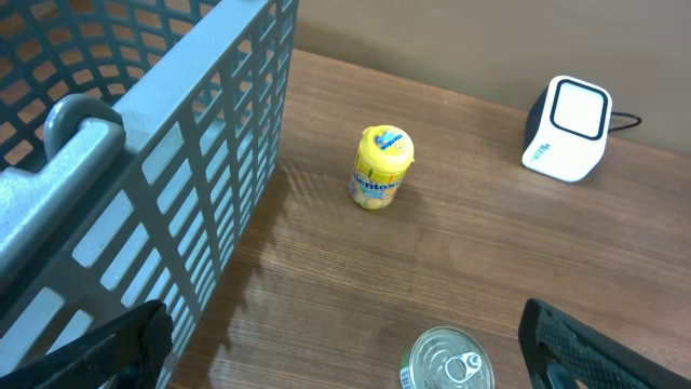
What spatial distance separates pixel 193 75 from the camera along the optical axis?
109mm

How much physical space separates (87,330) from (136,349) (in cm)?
6.3

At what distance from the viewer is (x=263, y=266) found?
1.183ft

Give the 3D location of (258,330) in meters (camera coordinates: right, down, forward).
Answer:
(-0.081, 0.125, 0.324)

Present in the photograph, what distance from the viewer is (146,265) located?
153mm

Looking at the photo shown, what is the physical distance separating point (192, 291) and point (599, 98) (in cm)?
54.9

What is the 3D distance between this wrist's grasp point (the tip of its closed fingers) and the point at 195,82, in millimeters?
83

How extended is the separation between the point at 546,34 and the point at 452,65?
13.4 centimetres

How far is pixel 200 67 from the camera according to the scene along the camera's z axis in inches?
4.38

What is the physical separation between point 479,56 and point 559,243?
30.2cm

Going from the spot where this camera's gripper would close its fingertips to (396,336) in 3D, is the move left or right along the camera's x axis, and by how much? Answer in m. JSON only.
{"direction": "right", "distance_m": 0.051}

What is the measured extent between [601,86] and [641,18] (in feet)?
0.334

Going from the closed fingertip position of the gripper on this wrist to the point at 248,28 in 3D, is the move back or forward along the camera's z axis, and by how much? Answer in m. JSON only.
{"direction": "forward", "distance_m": 0.038}

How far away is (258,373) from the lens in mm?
304

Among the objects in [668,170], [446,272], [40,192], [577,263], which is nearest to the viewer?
[40,192]

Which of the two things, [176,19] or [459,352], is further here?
[176,19]

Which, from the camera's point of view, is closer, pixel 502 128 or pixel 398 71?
pixel 502 128

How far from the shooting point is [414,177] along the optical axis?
0.460 meters

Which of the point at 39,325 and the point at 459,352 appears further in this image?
the point at 459,352

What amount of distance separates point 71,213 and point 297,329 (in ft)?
0.929

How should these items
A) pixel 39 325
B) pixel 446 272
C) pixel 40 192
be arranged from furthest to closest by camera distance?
pixel 446 272
pixel 39 325
pixel 40 192

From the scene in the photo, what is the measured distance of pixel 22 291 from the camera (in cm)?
6.7

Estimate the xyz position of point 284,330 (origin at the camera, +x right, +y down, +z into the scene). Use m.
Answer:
(-0.057, 0.126, 0.327)

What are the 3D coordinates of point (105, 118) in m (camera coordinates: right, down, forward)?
(-0.060, -0.019, 0.087)

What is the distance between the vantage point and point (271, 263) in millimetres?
363

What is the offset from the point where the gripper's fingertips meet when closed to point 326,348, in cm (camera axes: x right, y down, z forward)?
(-1.7, 10.8, 22.9)

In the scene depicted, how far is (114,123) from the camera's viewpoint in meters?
0.083
